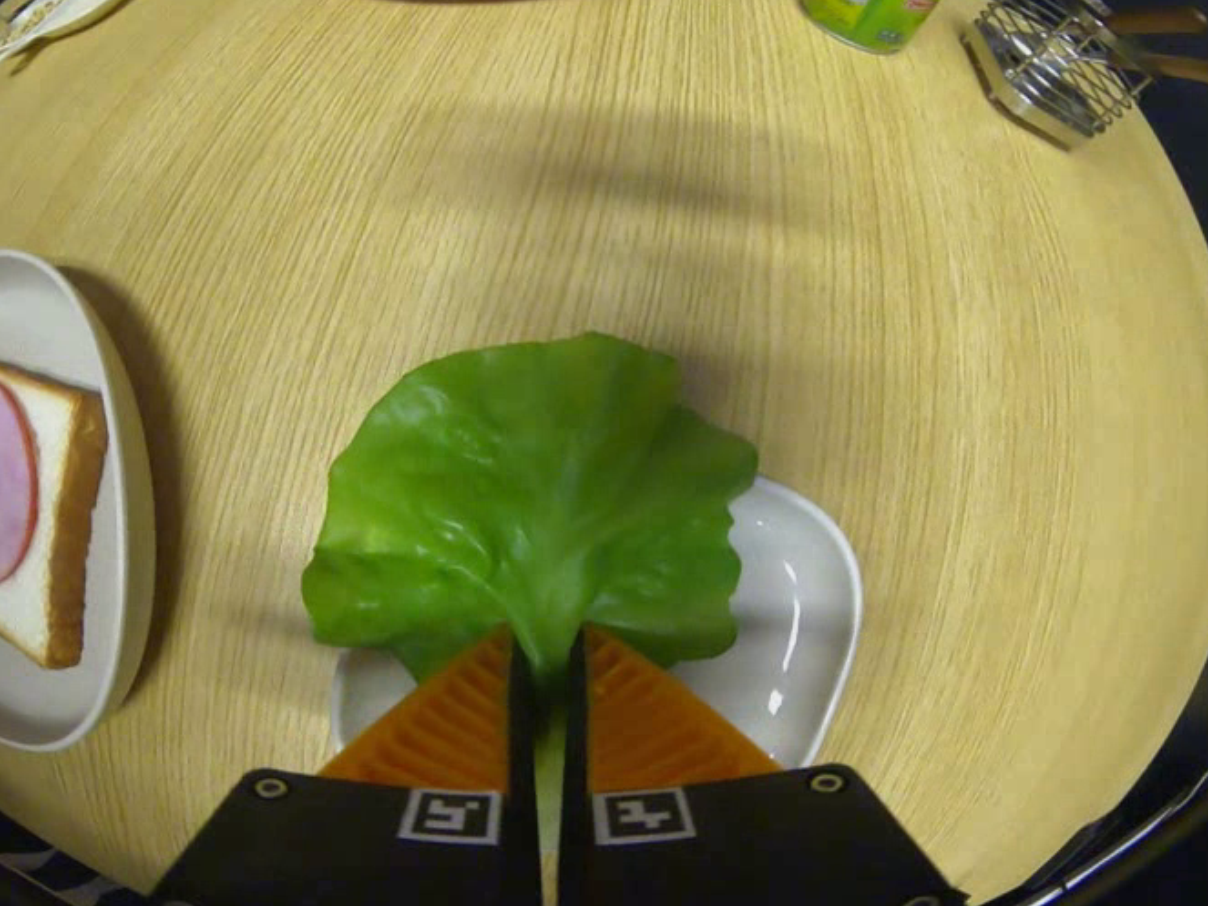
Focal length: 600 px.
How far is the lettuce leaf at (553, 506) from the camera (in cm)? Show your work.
Actual span ~ 10.4 cm
Endpoints: (326, 503), (729, 510)
Span in pixels = sqrt((729 - 326)**2 + (510 - 503)**2) = 403 px
Distance = focal length * actual span / span in pixels = 600 * 10.4 / 403 = 15.5 cm
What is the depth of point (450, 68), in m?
0.21
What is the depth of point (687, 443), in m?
0.15
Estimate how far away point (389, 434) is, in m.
0.15
